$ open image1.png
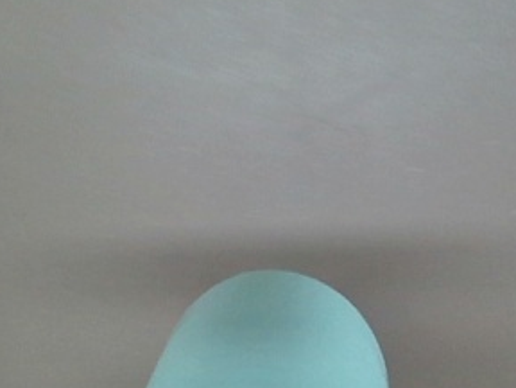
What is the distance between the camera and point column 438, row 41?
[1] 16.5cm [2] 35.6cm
[2] 35.6cm
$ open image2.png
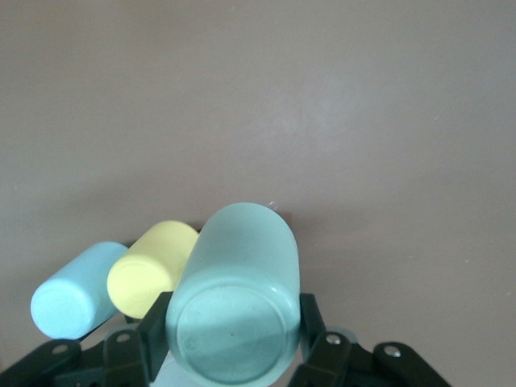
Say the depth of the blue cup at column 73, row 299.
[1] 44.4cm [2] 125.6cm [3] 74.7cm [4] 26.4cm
[4] 26.4cm
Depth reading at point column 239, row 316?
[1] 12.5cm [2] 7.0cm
[1] 12.5cm
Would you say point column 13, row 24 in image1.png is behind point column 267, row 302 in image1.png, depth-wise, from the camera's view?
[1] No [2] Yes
[2] Yes
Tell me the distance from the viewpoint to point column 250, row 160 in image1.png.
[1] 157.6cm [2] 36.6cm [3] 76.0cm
[2] 36.6cm
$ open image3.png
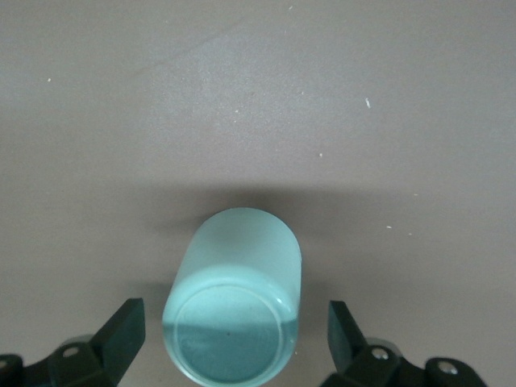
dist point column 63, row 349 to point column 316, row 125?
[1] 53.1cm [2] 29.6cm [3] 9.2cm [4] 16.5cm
[4] 16.5cm
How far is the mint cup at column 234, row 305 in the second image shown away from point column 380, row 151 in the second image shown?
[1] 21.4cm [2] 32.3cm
[2] 32.3cm
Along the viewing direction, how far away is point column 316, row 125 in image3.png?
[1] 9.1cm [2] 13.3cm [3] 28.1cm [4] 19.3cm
[4] 19.3cm
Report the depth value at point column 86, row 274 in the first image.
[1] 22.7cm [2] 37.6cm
[2] 37.6cm
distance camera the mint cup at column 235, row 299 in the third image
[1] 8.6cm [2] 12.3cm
[2] 12.3cm
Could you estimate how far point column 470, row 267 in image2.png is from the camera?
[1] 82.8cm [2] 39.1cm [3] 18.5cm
[2] 39.1cm
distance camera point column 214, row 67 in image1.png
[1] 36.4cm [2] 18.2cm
[1] 36.4cm
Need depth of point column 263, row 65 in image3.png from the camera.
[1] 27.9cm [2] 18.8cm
[2] 18.8cm
